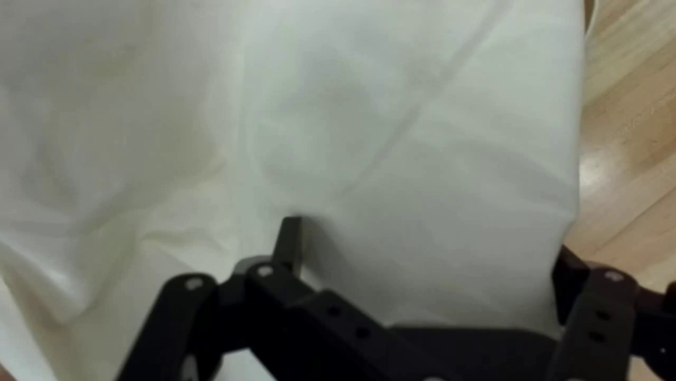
For the surface at column 396, row 102 versus the wooden desk at pixel column 629, row 174, closer to the camera is the surface at column 396, row 102.
The surface at column 454, row 179 has a depth from the camera of 13.6cm.
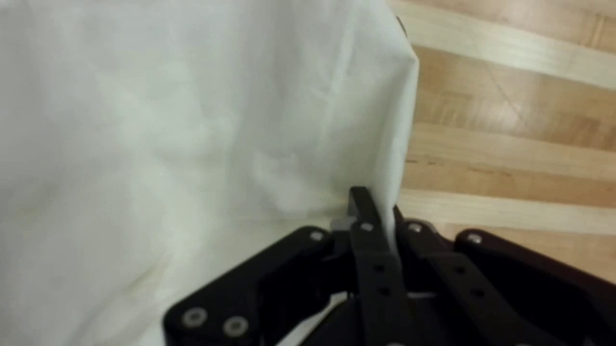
For the surface at column 270, row 272 versus the surface at column 295, row 182, closer to the camera is the surface at column 270, row 272.
The cloth at pixel column 202, row 120 has a depth from the camera of 21.3cm.
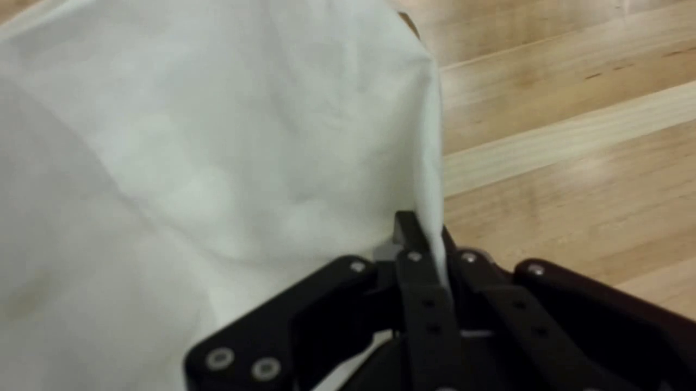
For the surface at column 631, row 190 versus the surface at column 356, row 61, closer to the camera is the surface at column 356, row 61.
The cloth at pixel column 244, row 142 has a depth from the camera of 21.4cm.
